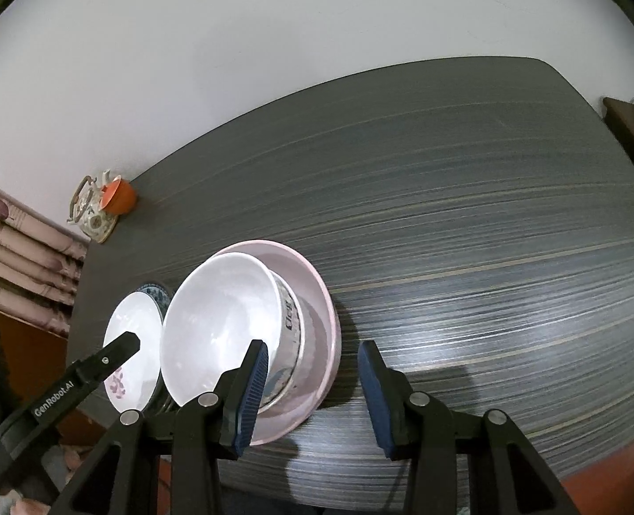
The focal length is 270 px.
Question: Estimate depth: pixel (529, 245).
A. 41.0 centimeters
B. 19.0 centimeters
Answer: B

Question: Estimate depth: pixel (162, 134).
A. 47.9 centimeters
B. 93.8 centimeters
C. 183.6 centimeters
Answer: A

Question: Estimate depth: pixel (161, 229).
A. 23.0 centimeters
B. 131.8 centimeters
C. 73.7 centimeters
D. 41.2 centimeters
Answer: D

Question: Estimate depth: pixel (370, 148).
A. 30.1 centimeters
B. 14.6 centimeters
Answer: A

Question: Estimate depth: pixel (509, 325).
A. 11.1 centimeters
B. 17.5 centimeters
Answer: B

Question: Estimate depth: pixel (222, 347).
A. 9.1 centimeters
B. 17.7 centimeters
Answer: B

